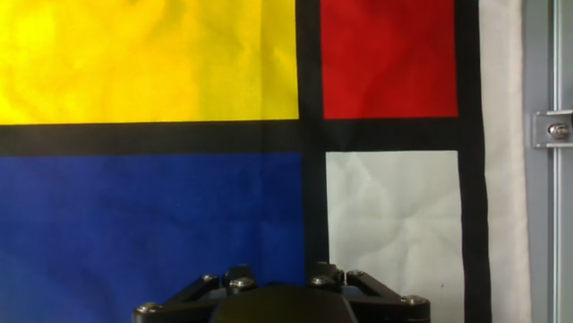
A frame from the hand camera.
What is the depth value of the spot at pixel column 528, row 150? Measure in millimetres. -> about 327 millimetres
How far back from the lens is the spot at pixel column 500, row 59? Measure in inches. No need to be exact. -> about 13 inches
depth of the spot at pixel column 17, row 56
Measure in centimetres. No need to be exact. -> about 33 centimetres
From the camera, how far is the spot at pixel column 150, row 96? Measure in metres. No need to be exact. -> about 0.33 metres
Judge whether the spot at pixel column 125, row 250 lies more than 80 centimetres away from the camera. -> no
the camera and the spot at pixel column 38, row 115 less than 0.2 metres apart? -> no
